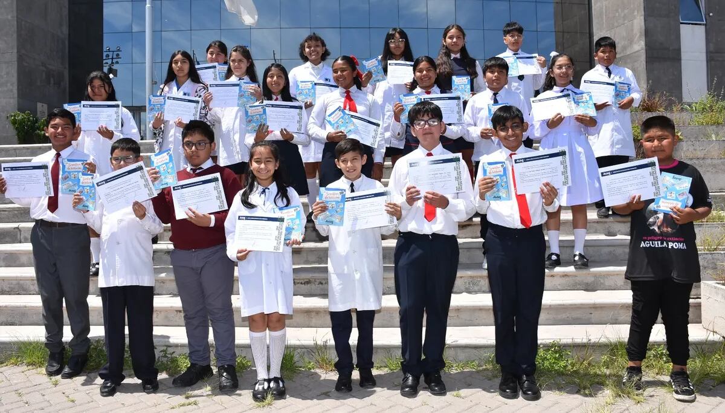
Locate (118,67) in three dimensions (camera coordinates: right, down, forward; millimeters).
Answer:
(-11056, -6302, 24344)

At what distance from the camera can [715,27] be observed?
46.9 feet

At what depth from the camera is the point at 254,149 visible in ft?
14.0

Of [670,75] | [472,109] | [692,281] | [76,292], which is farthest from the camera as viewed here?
[670,75]

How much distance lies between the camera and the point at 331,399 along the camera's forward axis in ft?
13.5

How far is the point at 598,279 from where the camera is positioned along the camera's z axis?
5566mm

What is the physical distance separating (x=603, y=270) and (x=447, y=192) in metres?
2.55

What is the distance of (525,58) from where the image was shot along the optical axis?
619cm

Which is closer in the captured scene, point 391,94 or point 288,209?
point 288,209

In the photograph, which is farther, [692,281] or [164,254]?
[164,254]

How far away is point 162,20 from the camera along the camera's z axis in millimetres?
23938

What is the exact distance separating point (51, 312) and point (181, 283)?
1.31 meters

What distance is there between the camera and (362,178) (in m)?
4.44

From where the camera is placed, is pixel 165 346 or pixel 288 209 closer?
pixel 288 209

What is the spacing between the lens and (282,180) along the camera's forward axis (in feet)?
14.3

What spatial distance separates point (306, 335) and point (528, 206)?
7.78 feet

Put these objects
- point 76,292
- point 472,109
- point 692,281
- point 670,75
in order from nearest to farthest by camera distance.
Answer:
point 692,281 < point 76,292 < point 472,109 < point 670,75

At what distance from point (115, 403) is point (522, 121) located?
3.84 m

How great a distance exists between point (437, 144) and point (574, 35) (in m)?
23.0

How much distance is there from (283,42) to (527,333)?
21468mm

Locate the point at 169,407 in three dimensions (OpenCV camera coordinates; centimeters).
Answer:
(-145, 151, 402)

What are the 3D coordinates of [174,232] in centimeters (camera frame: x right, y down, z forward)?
(-153, 21, 437)

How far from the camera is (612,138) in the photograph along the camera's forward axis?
608cm
